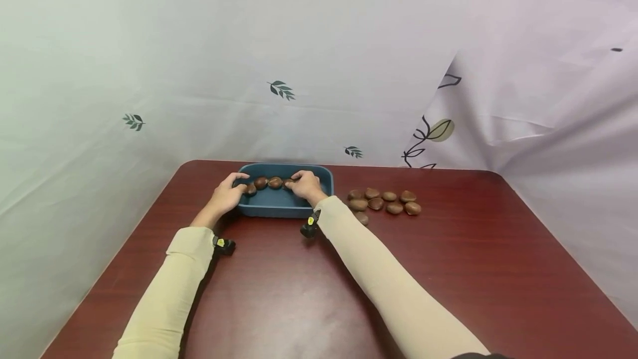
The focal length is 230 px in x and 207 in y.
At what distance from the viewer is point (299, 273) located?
0.465 meters

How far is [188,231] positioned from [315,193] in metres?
0.256

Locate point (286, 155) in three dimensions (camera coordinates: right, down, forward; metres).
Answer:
(-0.110, -0.079, 0.678)

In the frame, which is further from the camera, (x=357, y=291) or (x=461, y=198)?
(x=461, y=198)

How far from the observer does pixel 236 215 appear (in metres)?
0.551

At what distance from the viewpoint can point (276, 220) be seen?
55.3cm

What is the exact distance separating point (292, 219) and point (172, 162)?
1.255 ft

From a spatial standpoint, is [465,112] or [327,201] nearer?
[327,201]

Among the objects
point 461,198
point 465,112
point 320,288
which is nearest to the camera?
point 320,288

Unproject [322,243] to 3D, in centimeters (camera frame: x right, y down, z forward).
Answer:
(-0.2, 15.8, 52.0)

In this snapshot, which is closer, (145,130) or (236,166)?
(145,130)

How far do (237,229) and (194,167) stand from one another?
0.938 feet

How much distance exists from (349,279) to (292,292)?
0.114 metres

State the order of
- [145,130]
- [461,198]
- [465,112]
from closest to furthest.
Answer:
[145,130] → [465,112] → [461,198]

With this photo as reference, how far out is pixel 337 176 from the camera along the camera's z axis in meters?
0.724

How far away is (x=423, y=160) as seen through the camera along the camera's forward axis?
71.7 centimetres

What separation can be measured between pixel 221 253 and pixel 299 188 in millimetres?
221

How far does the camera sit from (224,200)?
48.3cm

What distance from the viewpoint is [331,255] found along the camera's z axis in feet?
1.644

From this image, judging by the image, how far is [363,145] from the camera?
2.204ft

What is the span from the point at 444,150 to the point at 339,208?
433 millimetres

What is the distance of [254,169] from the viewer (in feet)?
1.999

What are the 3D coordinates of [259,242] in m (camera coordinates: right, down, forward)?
(-0.143, 0.154, 0.513)
